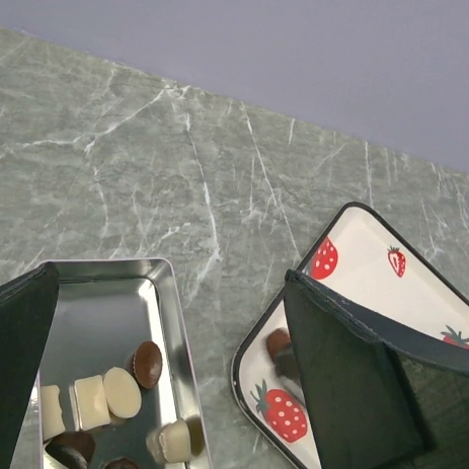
Q: Moving the strawberry tray at pixel (361, 257) which way, left or right, would make it more off-centre in the picture?
A: right
Q: If the strawberry tray at pixel (361, 257) were dragged vertically to the bottom of the photo, would the bottom-left quarter contain it?
A: no
